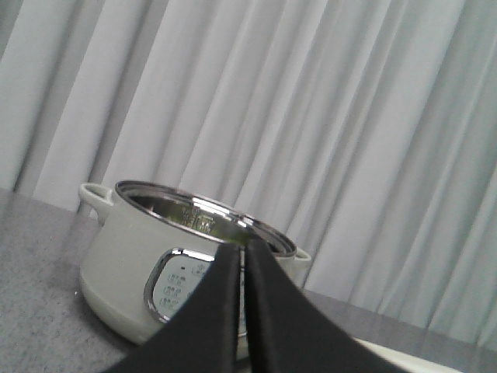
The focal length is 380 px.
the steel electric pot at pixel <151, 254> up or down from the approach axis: Down.
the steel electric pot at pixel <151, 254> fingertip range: 11 inches.
